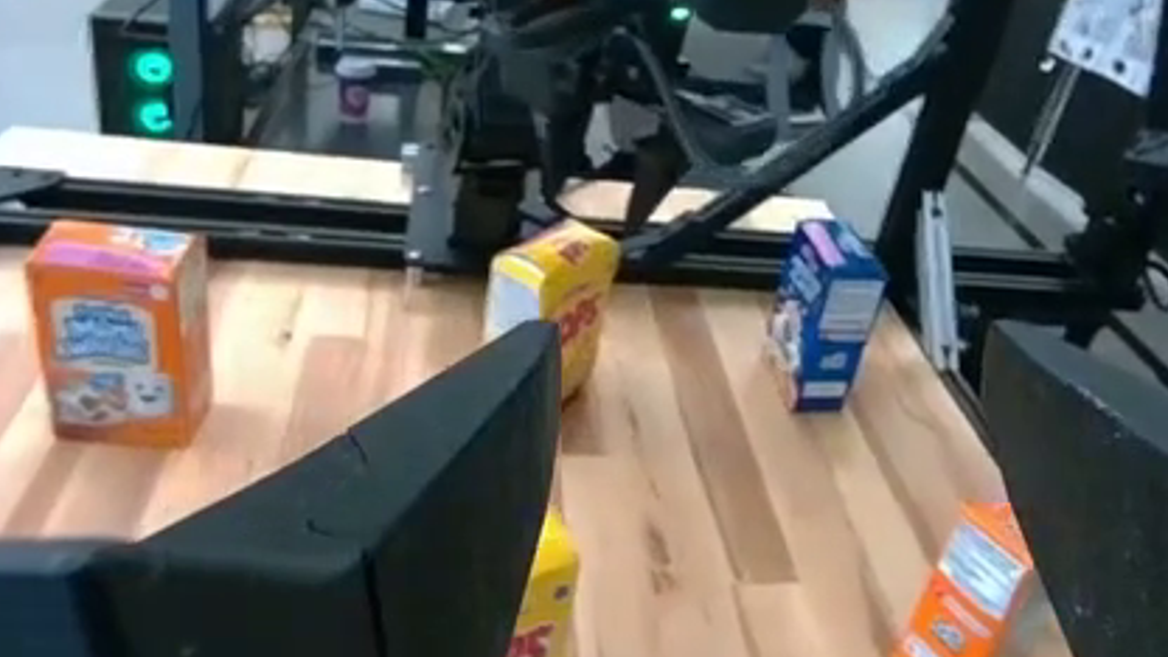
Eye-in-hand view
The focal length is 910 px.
Which side of the image centre has room free of the orange box near (119,279), right or left?

right

If the camera panned left, would the blue box near (829,287)'s distance from the centre of the view grow?

yes

